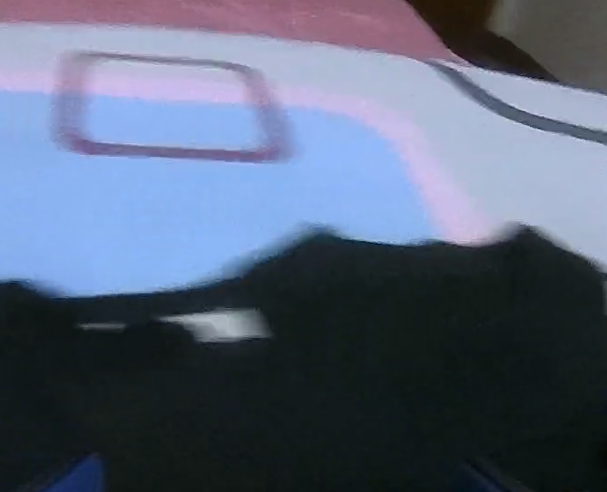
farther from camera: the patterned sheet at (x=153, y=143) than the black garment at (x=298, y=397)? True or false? True
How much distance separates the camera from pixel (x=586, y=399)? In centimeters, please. 21.9
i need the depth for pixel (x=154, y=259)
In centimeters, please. 23.5
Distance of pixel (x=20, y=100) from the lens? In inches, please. 12.0
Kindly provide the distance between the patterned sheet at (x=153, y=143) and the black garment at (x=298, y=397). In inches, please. 6.1
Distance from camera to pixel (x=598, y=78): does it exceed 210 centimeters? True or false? True
